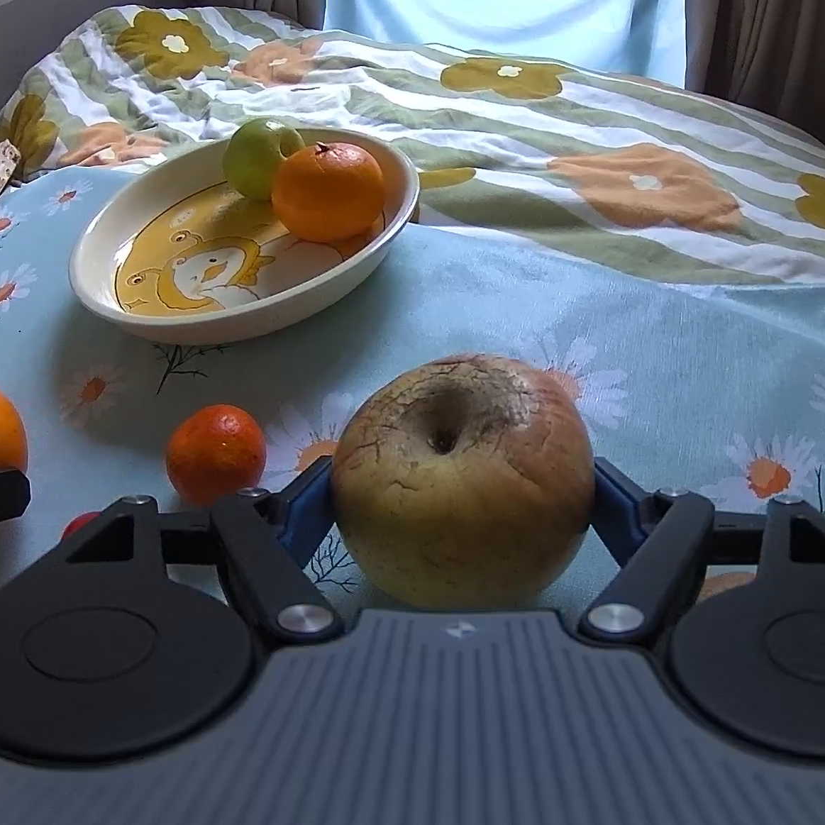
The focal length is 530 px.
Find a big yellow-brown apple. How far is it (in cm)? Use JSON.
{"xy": [464, 468], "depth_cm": 10.6}
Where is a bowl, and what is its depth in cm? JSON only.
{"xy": [181, 260], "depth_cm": 27.4}
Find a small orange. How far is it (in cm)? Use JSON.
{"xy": [327, 196], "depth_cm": 25.5}
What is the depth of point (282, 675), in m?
0.046
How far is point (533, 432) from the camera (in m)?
0.111
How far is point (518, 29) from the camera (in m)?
1.352
